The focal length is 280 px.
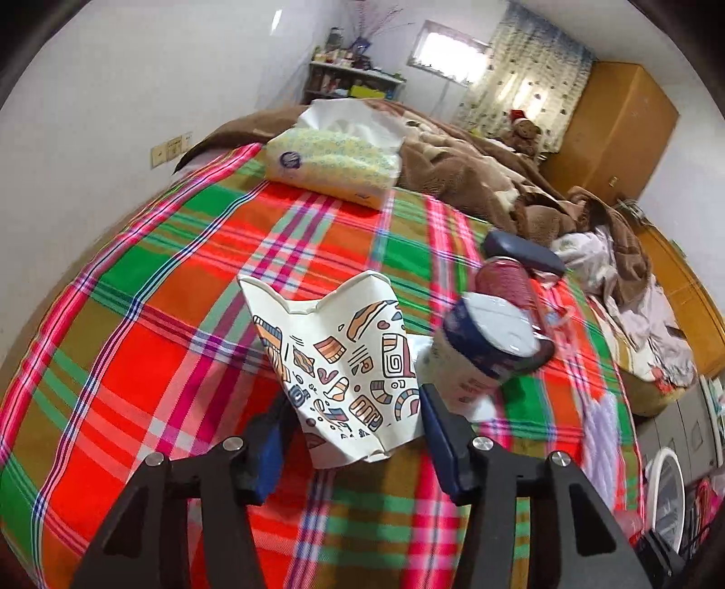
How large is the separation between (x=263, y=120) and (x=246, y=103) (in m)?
1.20

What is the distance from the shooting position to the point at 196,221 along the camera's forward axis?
0.633 feet

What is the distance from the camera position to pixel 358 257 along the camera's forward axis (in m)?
0.22

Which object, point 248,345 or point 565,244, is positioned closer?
point 248,345

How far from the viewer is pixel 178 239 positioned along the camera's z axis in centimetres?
17.5

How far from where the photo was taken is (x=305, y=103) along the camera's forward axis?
67.37 inches

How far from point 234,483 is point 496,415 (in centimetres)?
15.9

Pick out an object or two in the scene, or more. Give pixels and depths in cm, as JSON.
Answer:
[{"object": "plaid cloth", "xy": [136, 363], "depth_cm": 11.3}, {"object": "crumpled paper cup", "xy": [340, 363], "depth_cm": 11.5}]

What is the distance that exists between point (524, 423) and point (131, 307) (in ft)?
0.88

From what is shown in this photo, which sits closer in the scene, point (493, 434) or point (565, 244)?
point (493, 434)

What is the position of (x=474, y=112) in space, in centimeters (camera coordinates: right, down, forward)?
(97.7, -174.5, 174.4)

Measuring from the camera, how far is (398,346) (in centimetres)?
11.2

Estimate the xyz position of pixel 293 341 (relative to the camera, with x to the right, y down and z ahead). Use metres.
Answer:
(-0.027, 0.010, 0.111)

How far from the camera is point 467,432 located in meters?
0.09

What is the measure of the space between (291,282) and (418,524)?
0.535 feet

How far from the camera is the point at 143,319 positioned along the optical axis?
0.424ft

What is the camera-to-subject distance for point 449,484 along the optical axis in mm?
71

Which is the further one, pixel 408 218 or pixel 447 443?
pixel 408 218
